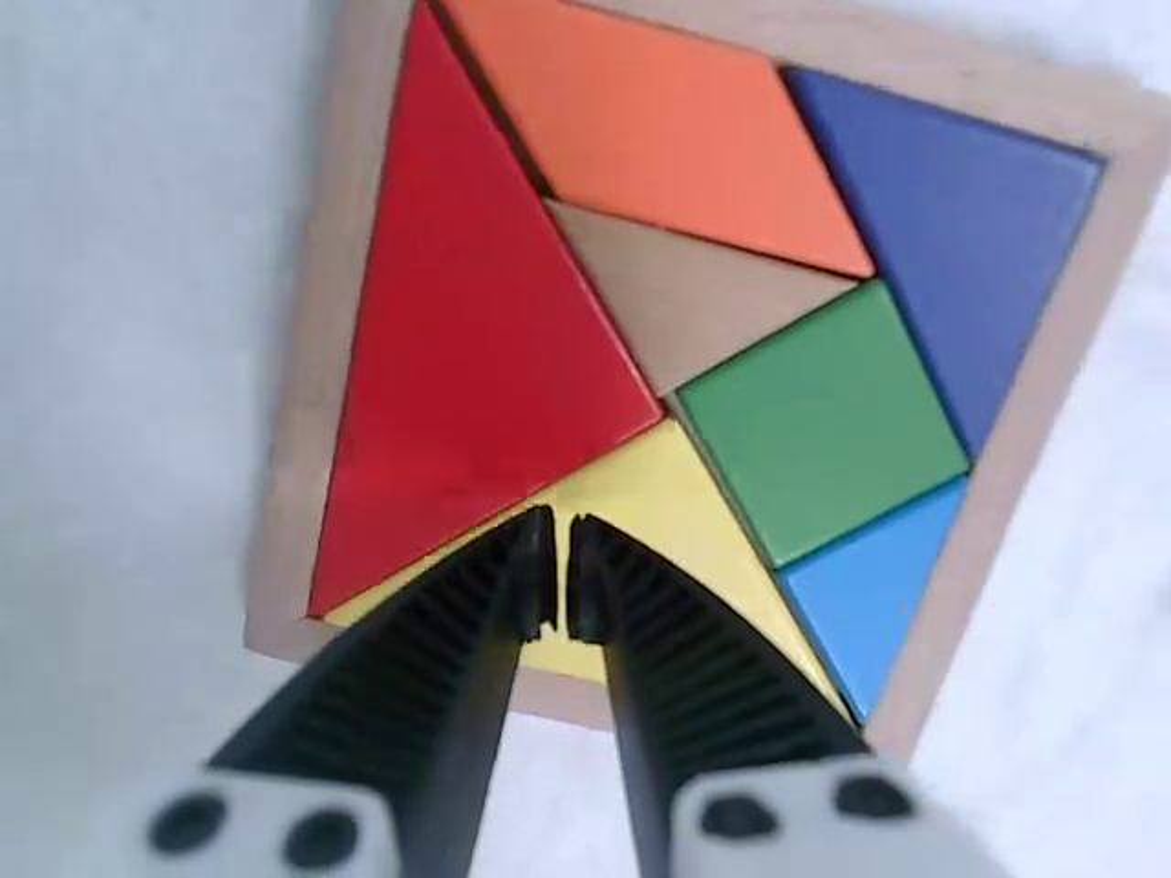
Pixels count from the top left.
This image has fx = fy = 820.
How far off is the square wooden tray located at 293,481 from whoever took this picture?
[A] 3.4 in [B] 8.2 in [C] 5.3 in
[C] 5.3 in

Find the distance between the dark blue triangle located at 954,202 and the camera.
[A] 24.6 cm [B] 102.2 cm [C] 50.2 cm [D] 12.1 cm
[D] 12.1 cm

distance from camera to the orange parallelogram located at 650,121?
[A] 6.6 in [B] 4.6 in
[B] 4.6 in

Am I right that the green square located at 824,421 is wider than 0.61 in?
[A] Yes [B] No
[A] Yes

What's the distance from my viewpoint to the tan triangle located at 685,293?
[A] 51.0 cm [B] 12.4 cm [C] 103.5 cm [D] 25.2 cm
[B] 12.4 cm

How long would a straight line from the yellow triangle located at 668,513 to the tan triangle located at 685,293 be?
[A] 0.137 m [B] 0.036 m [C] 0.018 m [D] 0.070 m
[B] 0.036 m

